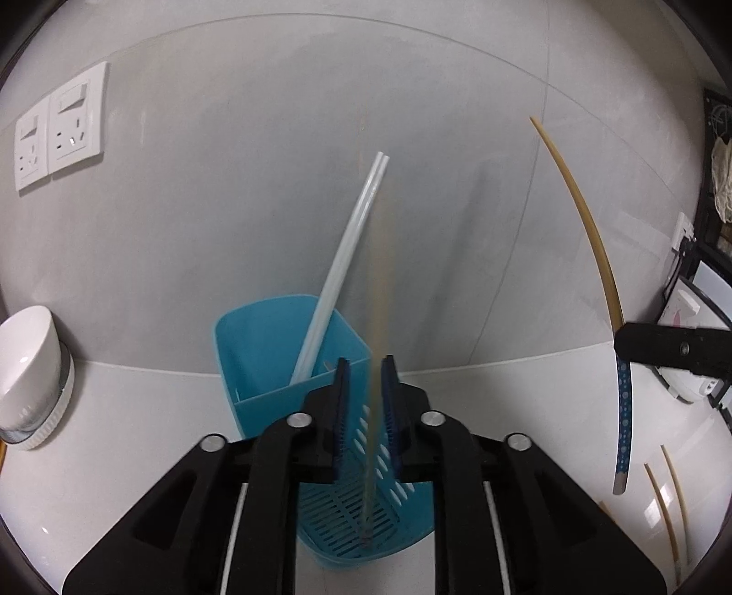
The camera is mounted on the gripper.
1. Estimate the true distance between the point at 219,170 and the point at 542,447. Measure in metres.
Straight-line distance, the point at 219,170 to the point at 542,447: 0.396 meters.
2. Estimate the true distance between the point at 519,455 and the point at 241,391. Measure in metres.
Straight-line distance, the point at 519,455 to the point at 241,391: 0.174 meters.
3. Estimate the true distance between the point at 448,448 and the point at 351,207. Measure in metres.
Straight-line distance, the point at 448,448 to the point at 351,207: 0.178 meters.
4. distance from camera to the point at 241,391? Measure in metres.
Seen from the camera, the point at 241,391 lies at a depth of 0.176 meters.
